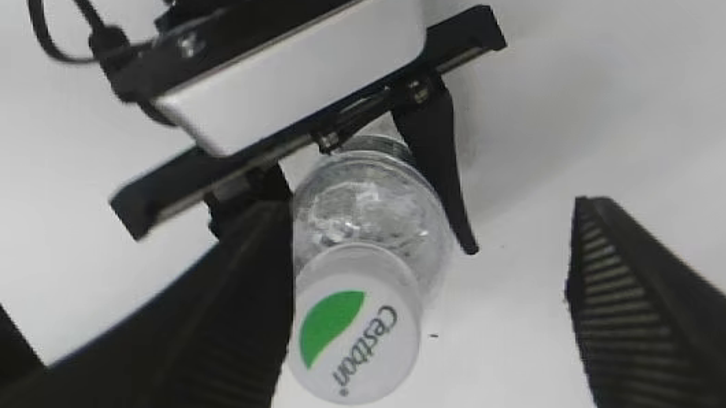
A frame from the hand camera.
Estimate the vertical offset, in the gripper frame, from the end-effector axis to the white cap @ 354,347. Move 3.6 centimeters down.
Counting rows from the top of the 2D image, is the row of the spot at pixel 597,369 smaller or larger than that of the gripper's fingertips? The row number is larger for the spot at pixel 597,369.
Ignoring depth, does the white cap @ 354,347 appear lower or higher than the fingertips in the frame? The white cap @ 354,347 is lower in the frame.
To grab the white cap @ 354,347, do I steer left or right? Pretty sure it's left.
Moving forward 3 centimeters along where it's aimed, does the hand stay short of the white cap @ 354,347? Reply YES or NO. NO.
